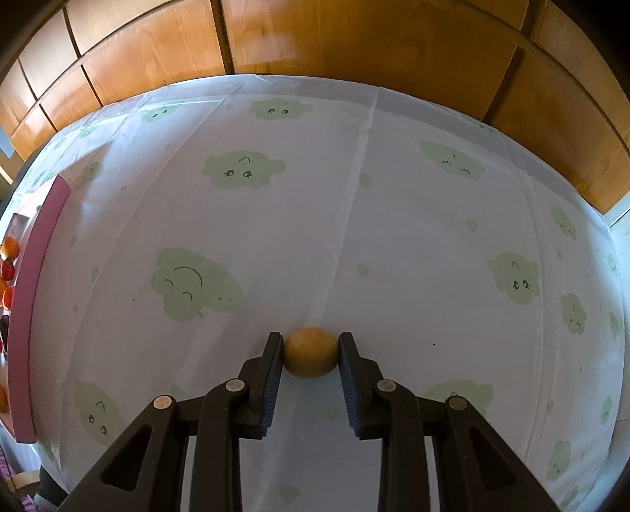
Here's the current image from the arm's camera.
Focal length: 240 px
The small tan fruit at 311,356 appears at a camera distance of 105 mm.
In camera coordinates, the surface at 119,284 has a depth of 131 mm.
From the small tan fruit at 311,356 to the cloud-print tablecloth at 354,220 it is 90 mm.
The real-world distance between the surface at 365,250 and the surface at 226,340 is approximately 96 mm.
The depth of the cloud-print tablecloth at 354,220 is 151 mm.
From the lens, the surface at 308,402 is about 112 mm away.
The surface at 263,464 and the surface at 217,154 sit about 222 mm from each other.
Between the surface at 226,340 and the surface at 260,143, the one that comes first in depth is the surface at 226,340.
